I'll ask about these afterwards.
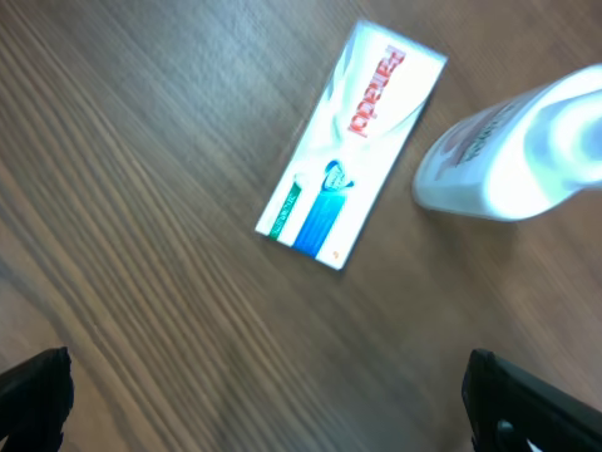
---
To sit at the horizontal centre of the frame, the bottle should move left.
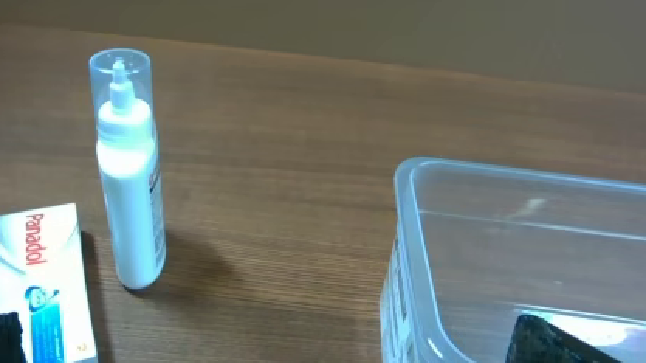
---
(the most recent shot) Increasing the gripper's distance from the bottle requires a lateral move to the right.
